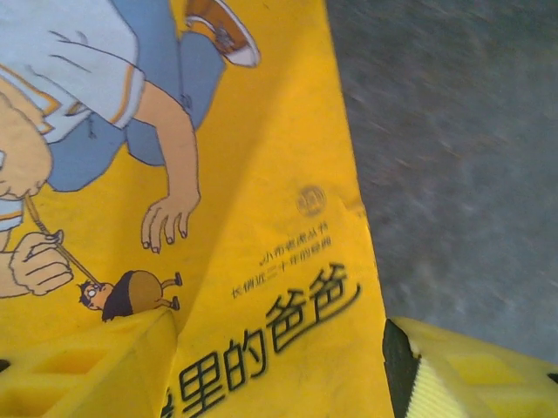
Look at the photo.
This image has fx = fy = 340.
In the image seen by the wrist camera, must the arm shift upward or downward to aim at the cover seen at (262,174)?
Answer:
Up
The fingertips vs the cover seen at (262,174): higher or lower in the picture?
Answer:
Lower
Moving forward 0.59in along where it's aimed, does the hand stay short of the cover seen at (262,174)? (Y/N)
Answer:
Y
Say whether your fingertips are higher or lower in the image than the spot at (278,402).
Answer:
Higher
